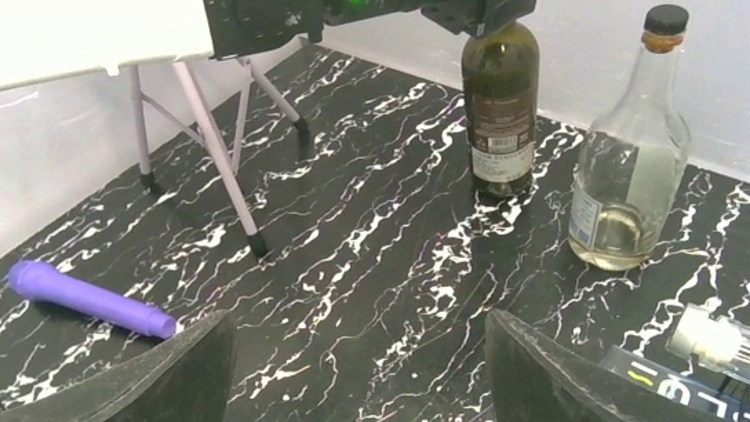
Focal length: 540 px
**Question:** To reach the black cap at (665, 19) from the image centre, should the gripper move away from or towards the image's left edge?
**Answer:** Away from

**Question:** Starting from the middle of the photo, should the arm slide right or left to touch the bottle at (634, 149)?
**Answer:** Right

